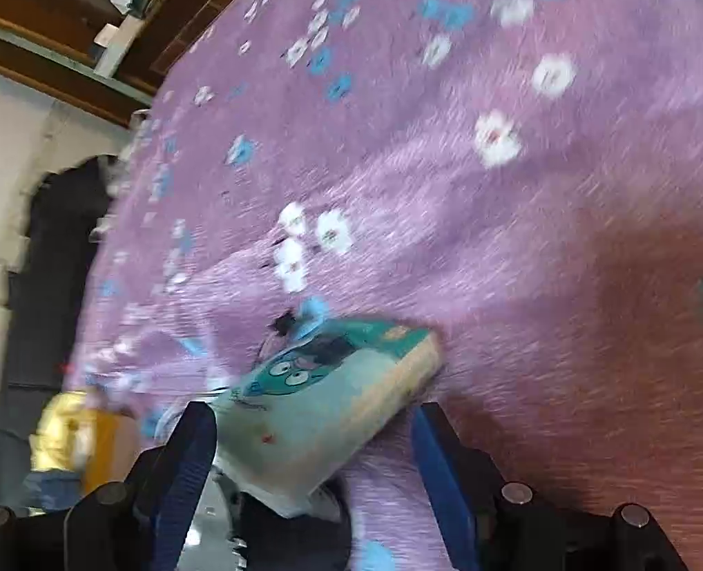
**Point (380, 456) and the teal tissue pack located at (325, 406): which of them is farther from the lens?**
point (380, 456)

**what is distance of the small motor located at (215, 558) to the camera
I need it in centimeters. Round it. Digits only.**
11

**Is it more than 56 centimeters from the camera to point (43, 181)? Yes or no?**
Yes

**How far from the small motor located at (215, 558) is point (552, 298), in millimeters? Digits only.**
134

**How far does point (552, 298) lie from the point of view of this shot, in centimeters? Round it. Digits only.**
12

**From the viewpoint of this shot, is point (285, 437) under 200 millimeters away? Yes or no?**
Yes

